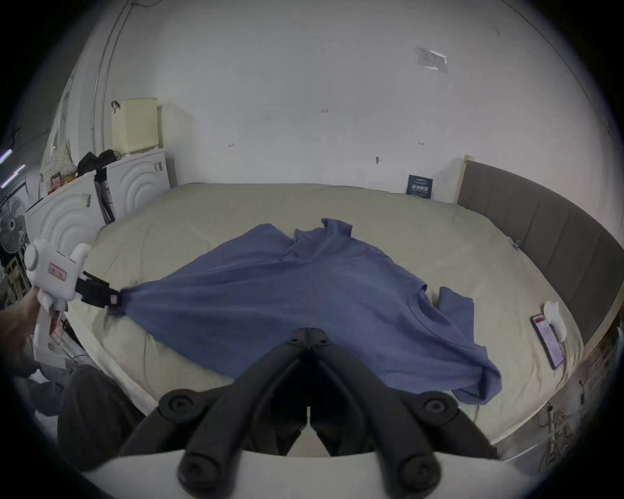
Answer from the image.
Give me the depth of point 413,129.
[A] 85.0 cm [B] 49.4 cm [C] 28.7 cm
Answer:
A
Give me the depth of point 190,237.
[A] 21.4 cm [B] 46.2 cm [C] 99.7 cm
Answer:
B
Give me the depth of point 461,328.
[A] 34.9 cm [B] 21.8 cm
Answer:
B
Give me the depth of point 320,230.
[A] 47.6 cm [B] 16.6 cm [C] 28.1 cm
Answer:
A
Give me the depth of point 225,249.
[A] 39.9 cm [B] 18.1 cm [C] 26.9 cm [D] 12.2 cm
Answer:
A
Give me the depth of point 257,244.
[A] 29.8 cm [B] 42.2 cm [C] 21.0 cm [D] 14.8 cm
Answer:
B
